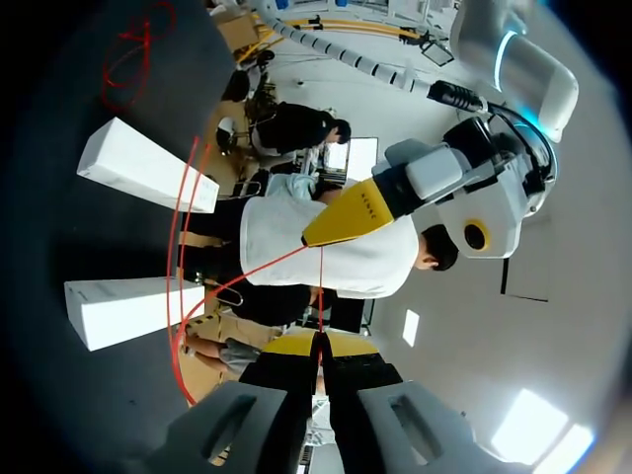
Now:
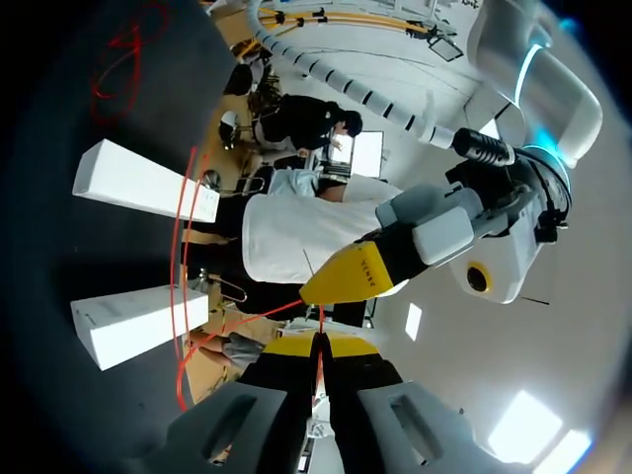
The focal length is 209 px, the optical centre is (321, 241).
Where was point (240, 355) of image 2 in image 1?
[237, 360]
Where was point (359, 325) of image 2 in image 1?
[357, 332]
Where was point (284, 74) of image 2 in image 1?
[280, 82]
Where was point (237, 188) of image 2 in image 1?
[234, 192]
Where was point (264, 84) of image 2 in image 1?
[260, 91]
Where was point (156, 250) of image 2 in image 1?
[154, 240]
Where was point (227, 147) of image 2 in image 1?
[224, 153]
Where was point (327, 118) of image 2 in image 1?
[322, 127]
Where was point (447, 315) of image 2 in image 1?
[445, 319]
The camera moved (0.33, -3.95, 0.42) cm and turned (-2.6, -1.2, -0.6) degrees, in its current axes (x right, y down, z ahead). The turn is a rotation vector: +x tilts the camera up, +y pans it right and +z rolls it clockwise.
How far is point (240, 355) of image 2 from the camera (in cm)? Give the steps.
Match in image 1: (237, 360)
Lens distortion: too large to triangulate
Depth ≈ 115.5 cm
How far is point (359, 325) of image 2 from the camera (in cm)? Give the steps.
Match in image 1: (357, 332)
Lens distortion: too large to triangulate
Depth ≈ 202.4 cm
